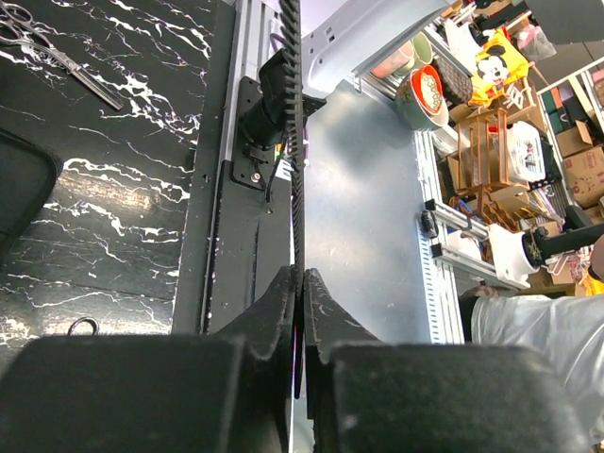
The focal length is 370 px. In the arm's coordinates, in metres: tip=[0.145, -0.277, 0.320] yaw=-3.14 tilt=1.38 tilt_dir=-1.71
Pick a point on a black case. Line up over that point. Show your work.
Black case: at (30, 169)
Where the gripper would land: (113, 356)
Gap right in the picture: about -0.119 m
Gap up in the picture: about 0.154 m
Picture right, in the arm's axes = (cos(yaw), sin(yaw)) = (cos(-3.14), sin(-3.14)) = (-1.000, -0.002)
Picture up, in the arm's axes = (-sin(yaw), cos(yaw)) = (0.002, -1.000)
Move = gap right * picture right + gap up * picture up = -0.119 * (-1.000, -0.002) + 0.154 * (0.002, -1.000) = (0.119, -0.154) m
Goal = tip + move = (0.145, -0.277) + (0.119, -0.154) = (0.264, -0.431) m
Length of the move = sqrt(0.119^2 + (-0.154)^2) = 0.195 m
Lined up before the move (within 0.02 m)? 0.195 >= 0.02, so no
